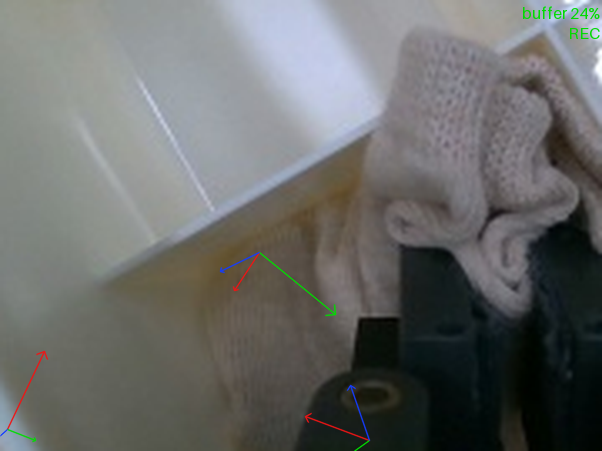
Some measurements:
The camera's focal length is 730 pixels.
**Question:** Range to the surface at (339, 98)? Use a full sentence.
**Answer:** The photo places the surface at (339, 98) at a depth of 5 in.

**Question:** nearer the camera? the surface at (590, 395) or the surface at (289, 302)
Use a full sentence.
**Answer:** Of the two, the surface at (590, 395) and the surface at (289, 302), the one nearest the camera is the surface at (590, 395).

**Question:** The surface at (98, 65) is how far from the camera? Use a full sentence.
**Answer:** The estimated depth of the surface at (98, 65) from the camera is 6 in.

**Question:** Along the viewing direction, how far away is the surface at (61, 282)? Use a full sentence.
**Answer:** The surface at (61, 282) lies at roughly 3 in from the camera.

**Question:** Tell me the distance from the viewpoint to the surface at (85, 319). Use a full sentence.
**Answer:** From where the picture was taken, the surface at (85, 319) is about 3 in away.

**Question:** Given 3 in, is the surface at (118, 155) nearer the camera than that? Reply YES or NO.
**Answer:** NO

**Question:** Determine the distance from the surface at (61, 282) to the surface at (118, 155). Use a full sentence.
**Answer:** The vector from the surface at (61, 282) to the surface at (118, 155) has a length of 2 in.

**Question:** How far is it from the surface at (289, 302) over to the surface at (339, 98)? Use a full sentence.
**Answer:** The distance separating the surface at (289, 302) and the surface at (339, 98) is roughly 2 in.

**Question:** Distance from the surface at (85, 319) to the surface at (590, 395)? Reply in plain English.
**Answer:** Straight-line distance, the surface at (590, 395) to the surface at (85, 319): 2 in.

